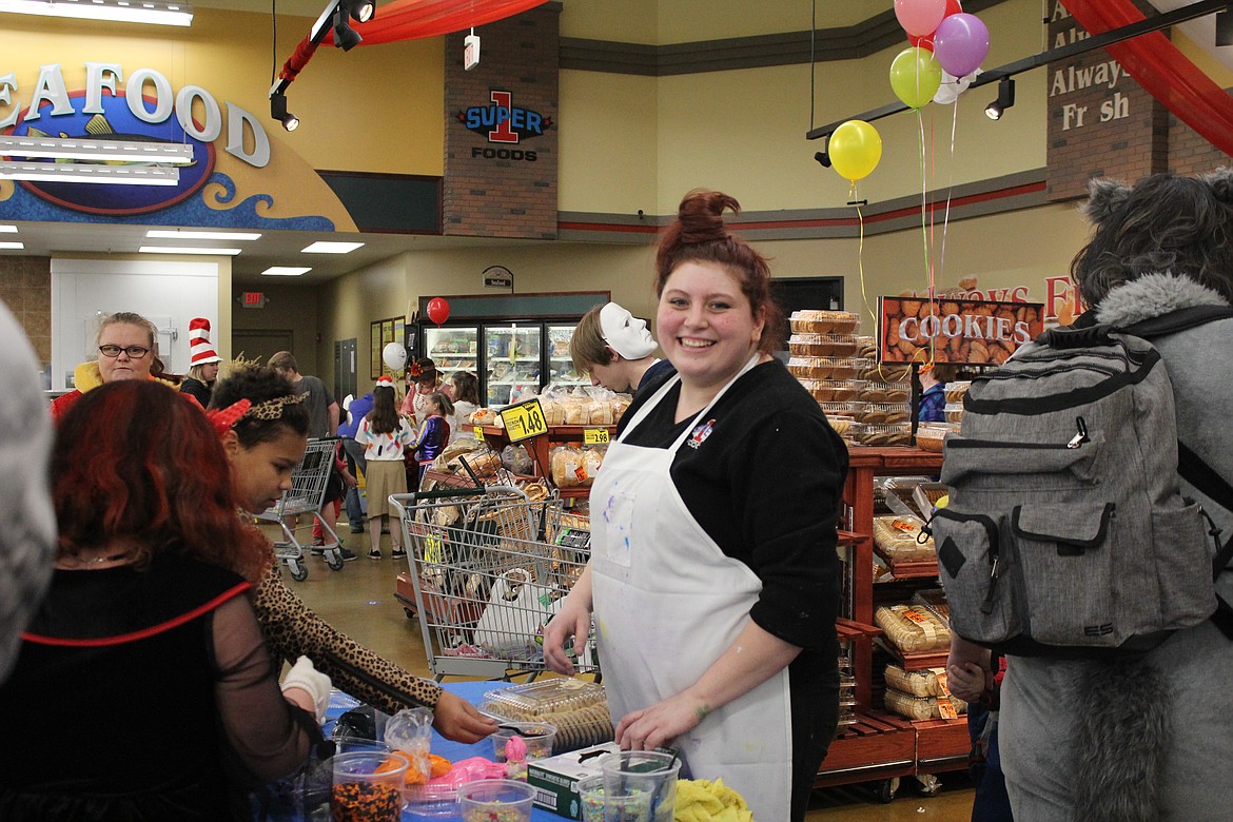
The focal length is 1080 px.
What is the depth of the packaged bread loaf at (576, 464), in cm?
474.6
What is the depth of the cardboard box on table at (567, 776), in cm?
189.5
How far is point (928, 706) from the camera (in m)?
4.109
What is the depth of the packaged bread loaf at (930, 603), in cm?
440.6
